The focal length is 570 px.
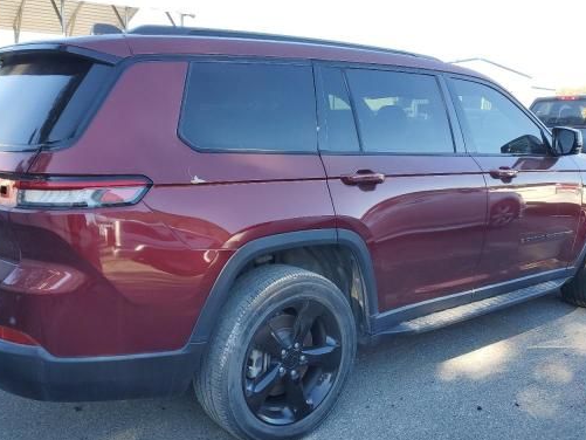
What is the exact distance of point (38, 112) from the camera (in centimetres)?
230

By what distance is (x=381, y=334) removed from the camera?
3107mm

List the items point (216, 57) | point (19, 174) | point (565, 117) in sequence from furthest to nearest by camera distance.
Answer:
point (565, 117)
point (216, 57)
point (19, 174)

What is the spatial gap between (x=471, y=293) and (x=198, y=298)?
6.45 feet

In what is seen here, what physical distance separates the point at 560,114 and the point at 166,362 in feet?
33.9

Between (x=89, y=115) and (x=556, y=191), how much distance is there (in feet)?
10.5

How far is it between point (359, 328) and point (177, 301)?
1.17 meters

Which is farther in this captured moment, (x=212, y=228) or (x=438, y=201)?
(x=438, y=201)

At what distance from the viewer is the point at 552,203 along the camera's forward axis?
4.00 m

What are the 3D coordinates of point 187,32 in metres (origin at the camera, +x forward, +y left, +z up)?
(2.65, 0.49, 0.87)

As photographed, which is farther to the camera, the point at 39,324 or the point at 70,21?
the point at 70,21

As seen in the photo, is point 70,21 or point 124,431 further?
point 70,21

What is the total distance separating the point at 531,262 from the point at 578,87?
5273cm

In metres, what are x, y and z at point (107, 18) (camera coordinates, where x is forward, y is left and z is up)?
(18.81, 6.12, 6.63)

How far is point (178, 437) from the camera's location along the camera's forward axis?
2765mm

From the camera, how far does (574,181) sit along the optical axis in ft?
13.8

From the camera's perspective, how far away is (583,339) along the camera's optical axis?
4.13 meters

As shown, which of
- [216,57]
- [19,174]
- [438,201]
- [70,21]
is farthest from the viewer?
[70,21]

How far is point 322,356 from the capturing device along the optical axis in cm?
283

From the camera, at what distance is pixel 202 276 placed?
2.33m

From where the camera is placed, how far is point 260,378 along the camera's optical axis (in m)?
2.68

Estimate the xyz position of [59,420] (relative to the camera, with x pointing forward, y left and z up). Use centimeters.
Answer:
(286, 117, -101)

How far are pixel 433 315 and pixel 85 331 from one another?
2049mm
